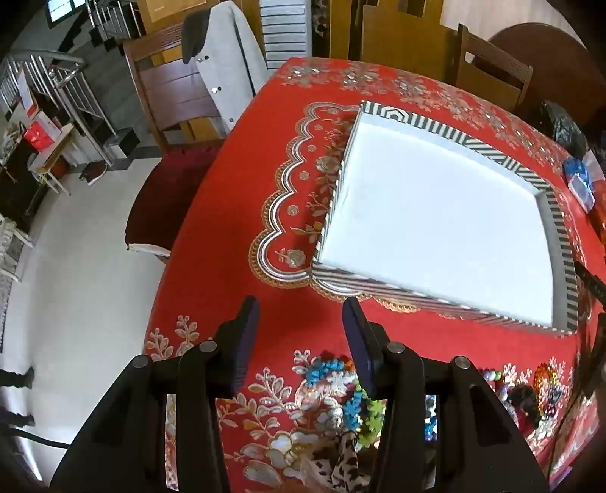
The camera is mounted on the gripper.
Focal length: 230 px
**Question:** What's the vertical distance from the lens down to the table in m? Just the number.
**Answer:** 0.179

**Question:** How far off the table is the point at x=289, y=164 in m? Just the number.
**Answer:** 0.000

